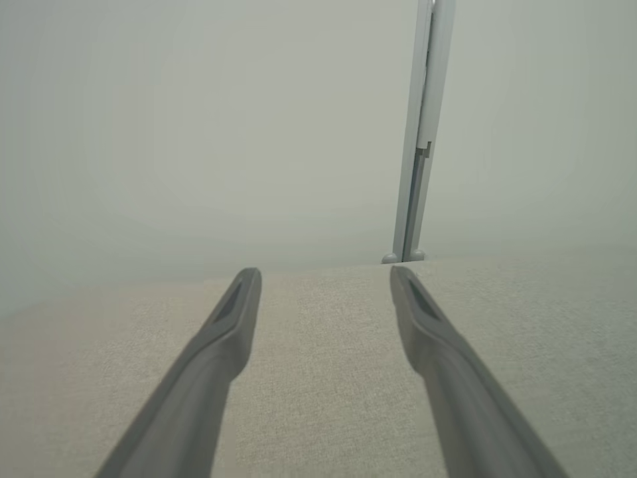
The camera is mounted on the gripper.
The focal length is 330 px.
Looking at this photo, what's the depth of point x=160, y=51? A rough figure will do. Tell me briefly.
Seen from the camera, point x=160, y=51 lies at a depth of 56 centimeters.

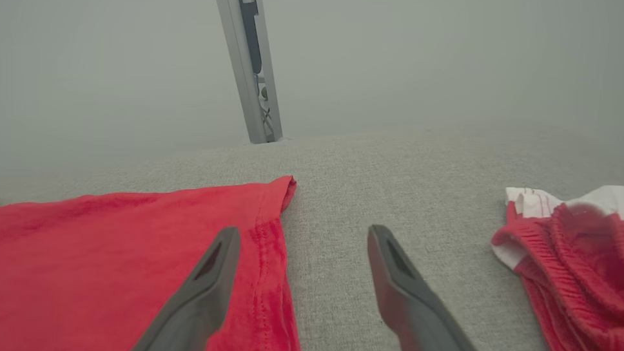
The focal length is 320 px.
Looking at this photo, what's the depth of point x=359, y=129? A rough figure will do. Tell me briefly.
Seen from the camera, point x=359, y=129 lies at a depth of 68 centimeters.

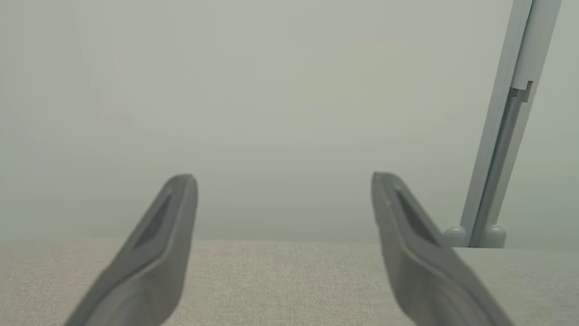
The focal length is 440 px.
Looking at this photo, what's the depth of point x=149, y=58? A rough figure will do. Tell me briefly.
Seen from the camera, point x=149, y=58 lies at a depth of 63 centimeters.

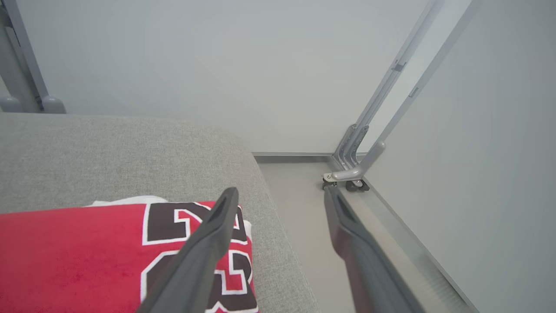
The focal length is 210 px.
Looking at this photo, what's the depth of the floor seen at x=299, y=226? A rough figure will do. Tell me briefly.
Seen from the camera, the floor seen at x=299, y=226 lies at a depth of 68 centimeters.

